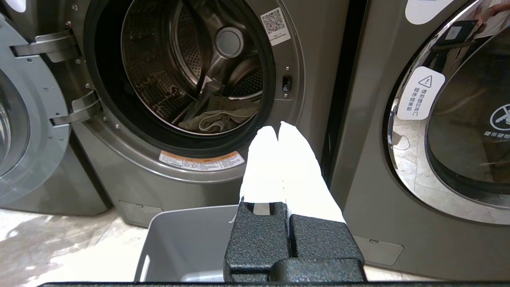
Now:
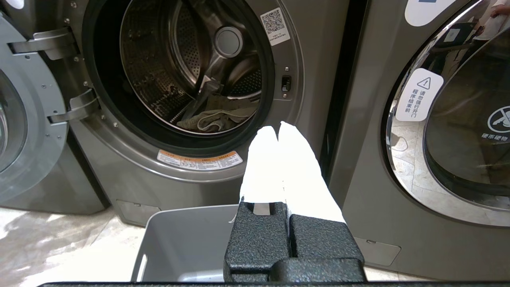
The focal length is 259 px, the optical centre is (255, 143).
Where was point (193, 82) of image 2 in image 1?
[195, 83]
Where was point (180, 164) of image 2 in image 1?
[182, 165]
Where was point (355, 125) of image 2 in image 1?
[357, 124]
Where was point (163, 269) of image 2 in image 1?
[166, 269]
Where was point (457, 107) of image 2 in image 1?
[459, 105]
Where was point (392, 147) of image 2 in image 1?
[394, 146]
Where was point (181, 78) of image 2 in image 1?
[183, 79]
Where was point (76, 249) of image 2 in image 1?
[80, 250]
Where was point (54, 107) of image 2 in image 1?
[56, 109]
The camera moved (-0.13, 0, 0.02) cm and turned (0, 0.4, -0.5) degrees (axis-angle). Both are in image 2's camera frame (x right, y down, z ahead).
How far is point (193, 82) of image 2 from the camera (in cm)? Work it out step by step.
Same point in image 1: (195, 83)
Lens distortion: small
Corrected for the turn = (195, 83) rotated by (0, -0.4, 0.5) degrees = (194, 82)
Parallax in x = 194 - 193 = 1 px, too small to triangulate
Depth by eye ≈ 114.6 cm
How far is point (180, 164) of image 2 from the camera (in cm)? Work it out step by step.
Same point in image 1: (182, 165)
Lens distortion: small
Corrected for the turn = (182, 165) rotated by (0, -0.4, 0.5) degrees = (180, 164)
Parallax in x = 180 - 180 = 0 px, too small to triangulate
Depth by eye ≈ 74.3 cm
